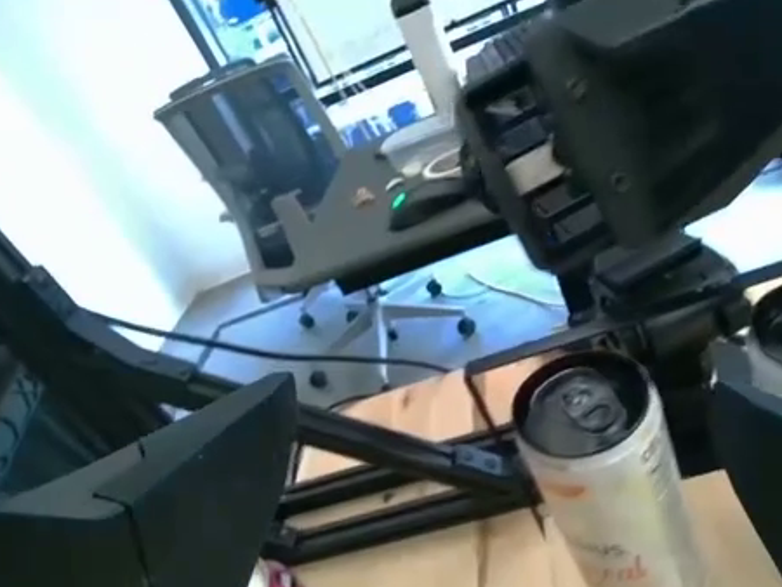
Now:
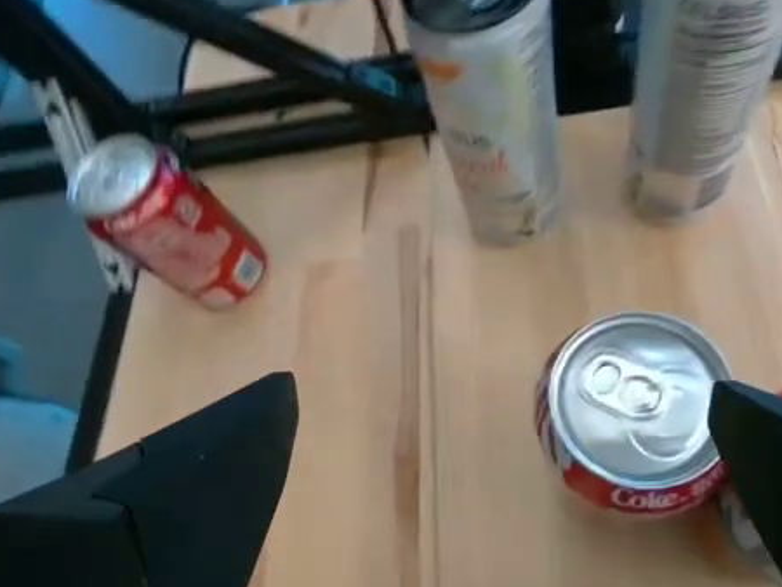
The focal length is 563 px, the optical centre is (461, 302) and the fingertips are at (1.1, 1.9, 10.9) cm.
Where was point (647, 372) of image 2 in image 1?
out of view
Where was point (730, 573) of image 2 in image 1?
out of view
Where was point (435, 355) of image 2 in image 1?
out of view
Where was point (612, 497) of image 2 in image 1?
out of view
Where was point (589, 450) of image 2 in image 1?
out of view
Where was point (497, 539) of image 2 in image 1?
out of view
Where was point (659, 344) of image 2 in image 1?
out of view
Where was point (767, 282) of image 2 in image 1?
out of view
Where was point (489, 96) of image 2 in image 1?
[616, 508]
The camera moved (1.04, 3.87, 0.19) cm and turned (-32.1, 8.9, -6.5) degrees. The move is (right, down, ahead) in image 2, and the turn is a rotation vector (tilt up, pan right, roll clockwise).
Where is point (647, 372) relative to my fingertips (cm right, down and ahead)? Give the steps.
Match in image 1: out of view, so can't triangulate
Estimated depth ≈ 17.2 cm
Right of the camera = (x - centre x) × depth / focal length = (647 - 461) × 17.2 / 563 = 5.7 cm
Down from the camera = (y - centre y) × depth / focal length = (372 - 302) × 17.2 / 563 = 2.1 cm
From the fingertips = (right, down, depth) - fingertips = (5.7, 2.1, 17.2) - (1.1, 1.9, 10.9) = (4.6, 0.2, 6.3) cm
Would closing now pinch that exact spot? no
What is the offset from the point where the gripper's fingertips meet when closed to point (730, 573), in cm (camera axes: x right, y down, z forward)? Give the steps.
Match in image 1: out of view, so can't triangulate
Estimated depth ≈ 24.9 cm
Right of the camera ≈ 12.0 cm
Down from the camera ≈ 12.2 cm
From the fingertips = (right, down, depth) - fingertips = (12.0, 12.2, 24.9) - (1.1, 1.9, 10.9) = (10.9, 10.3, 14.0) cm
Would closing now pinch that exact spot? no
